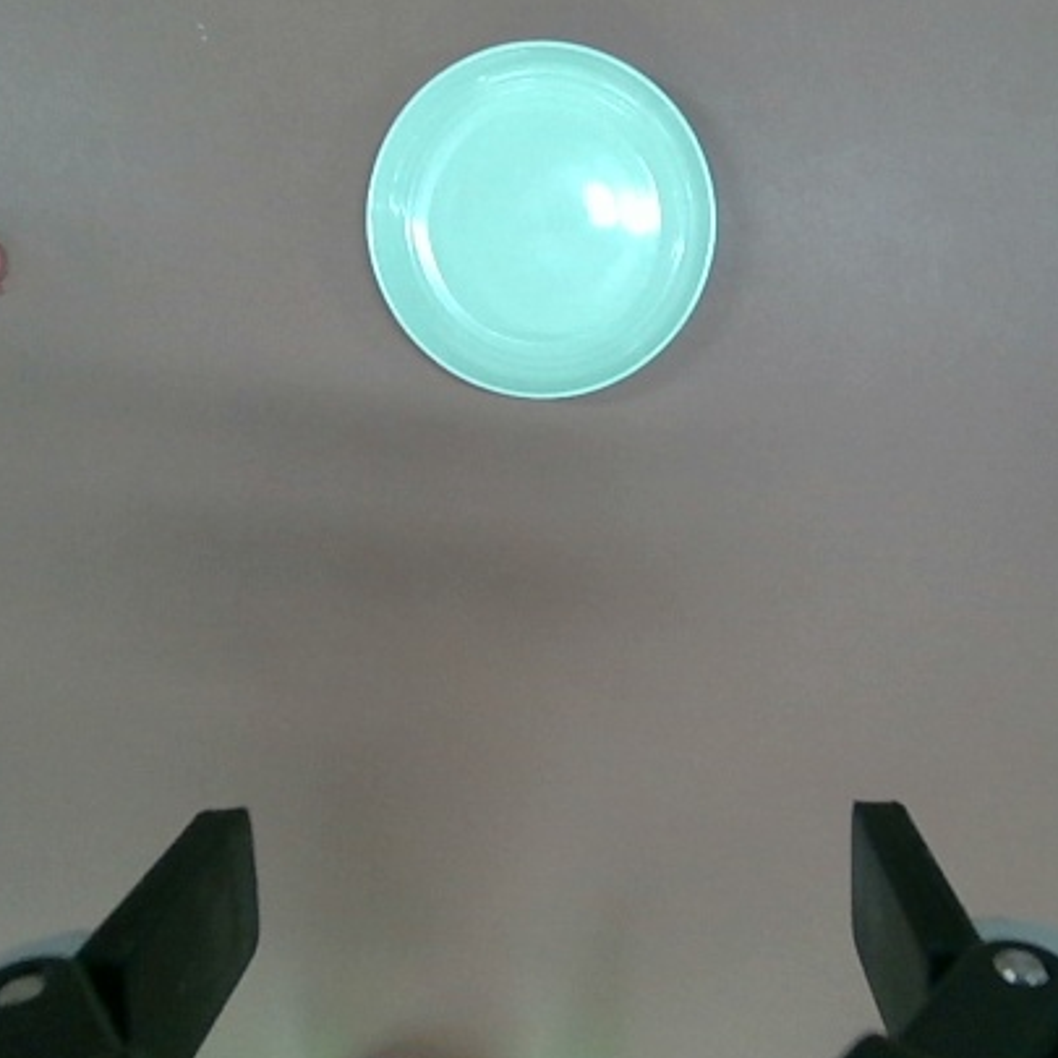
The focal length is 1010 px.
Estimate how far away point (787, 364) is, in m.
0.604
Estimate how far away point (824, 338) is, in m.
0.601
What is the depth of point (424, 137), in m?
0.581
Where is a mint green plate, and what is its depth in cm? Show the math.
Position in the image: (542, 186)
Endpoints: (542, 43), (542, 398)
Apparent size = 398 − 43 = 355 px
True size ≈ 20.0 cm
Distance from the camera = focal length × true size / apparent size = 1010 × 20.0 / 355 = 56.9 cm
